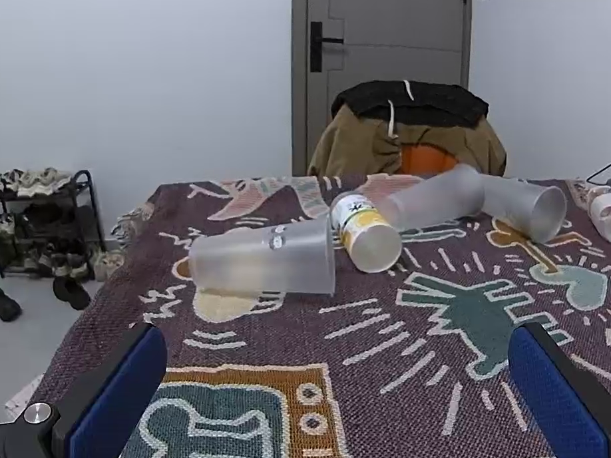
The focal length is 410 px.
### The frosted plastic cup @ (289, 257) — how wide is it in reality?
2.7 inches.

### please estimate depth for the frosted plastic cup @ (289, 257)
16.1 inches.

